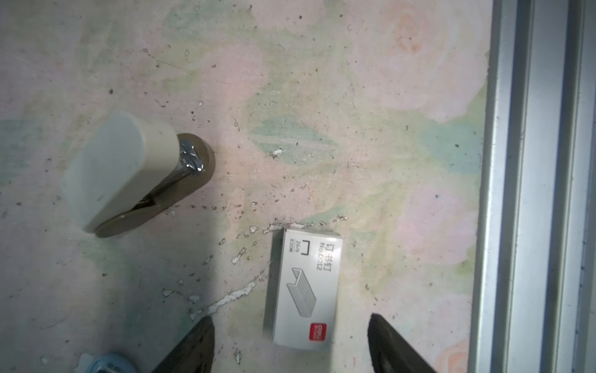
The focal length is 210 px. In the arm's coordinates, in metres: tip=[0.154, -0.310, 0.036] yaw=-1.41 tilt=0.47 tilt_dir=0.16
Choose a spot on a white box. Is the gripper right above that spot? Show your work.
White box: at (303, 291)
Going straight down, the gripper lands at: (288, 310)
Offset right in the picture ≈ 0.009 m
Offset up in the picture ≈ 0.009 m
Picture right, in the arm's axes = (cos(yaw), sin(yaw)) = (cos(-1.41), sin(-1.41)) = (0.160, -0.987)
Picture up, in the arm's axes = (-sin(yaw), cos(yaw)) = (0.987, 0.160)
Move = offset right · picture right + offset up · picture up = 0.009 · (0.160, -0.987) + 0.009 · (0.987, 0.160) = (0.010, -0.007) m
Goal = tip + move = (0.154, -0.310) + (0.010, -0.007) = (0.164, -0.317) m
Distance to move = √(0.010² + (-0.007)²) = 0.012 m
Lined up (within 0.02 m)? 0.012 < 0.02, so yes
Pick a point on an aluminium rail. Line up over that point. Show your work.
Aluminium rail: at (531, 194)
Going straight down, the gripper lands at: (288, 310)
Offset right in the picture ≈ 0.145 m
Offset up in the picture ≈ 0.057 m
Picture right, in the arm's axes = (cos(yaw), sin(yaw)) = (cos(-1.41), sin(-1.41)) = (0.160, -0.987)
Picture up, in the arm's axes = (-sin(yaw), cos(yaw)) = (0.987, 0.160)
Move = offset right · picture right + offset up · picture up = 0.145 · (0.160, -0.987) + 0.057 · (0.987, 0.160) = (0.079, -0.134) m
Goal = tip + move = (0.154, -0.310) + (0.079, -0.134) = (0.233, -0.444) m
Distance to move = √(0.079² + (-0.134)²) = 0.156 m
Lined up to begin with (within 0.02 m)? 0.156 ≥ 0.02, so no
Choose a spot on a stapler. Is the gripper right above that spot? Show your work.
Stapler: at (128, 174)
Going straight down, the gripper lands at: (288, 310)
Offset right in the picture ≈ -0.060 m
Offset up in the picture ≈ 0.061 m
Picture right, in the arm's axes = (cos(yaw), sin(yaw)) = (cos(-1.41), sin(-1.41)) = (0.160, -0.987)
Picture up, in the arm's axes = (-sin(yaw), cos(yaw)) = (0.987, 0.160)
Move = offset right · picture right + offset up · picture up = -0.060 · (0.160, -0.987) + 0.061 · (0.987, 0.160) = (0.051, 0.069) m
Goal = tip + move = (0.154, -0.310) + (0.051, 0.069) = (0.205, -0.241) m
Distance to move = √(0.051² + 0.069²) = 0.086 m
Lined up (within 0.02 m)? 0.086 ≥ 0.02, so no
